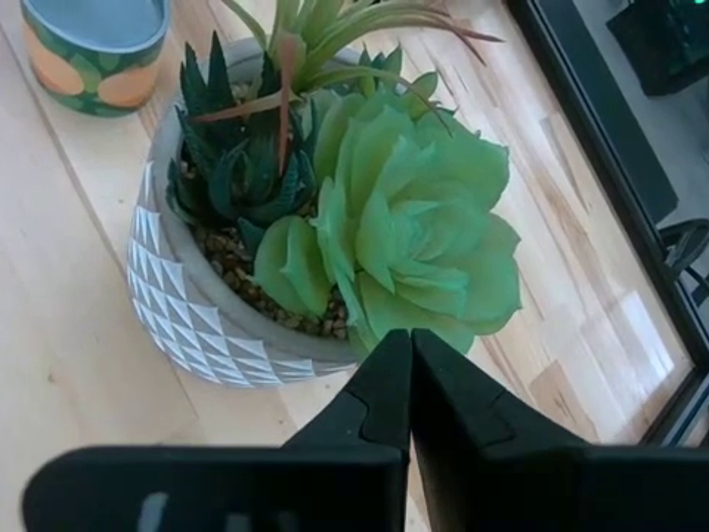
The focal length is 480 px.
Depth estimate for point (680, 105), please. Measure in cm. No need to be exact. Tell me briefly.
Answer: The depth is 238 centimetres.
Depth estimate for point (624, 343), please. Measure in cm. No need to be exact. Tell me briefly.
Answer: The depth is 44 centimetres.
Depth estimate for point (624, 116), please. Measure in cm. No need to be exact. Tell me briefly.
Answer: The depth is 209 centimetres.
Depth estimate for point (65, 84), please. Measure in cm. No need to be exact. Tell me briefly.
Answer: The depth is 25 centimetres.
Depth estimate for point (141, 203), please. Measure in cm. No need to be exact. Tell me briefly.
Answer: The depth is 18 centimetres.
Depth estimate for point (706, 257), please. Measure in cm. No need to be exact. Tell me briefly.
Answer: The depth is 210 centimetres.
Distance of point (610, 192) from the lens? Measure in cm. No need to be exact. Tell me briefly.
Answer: Approximately 49 centimetres.
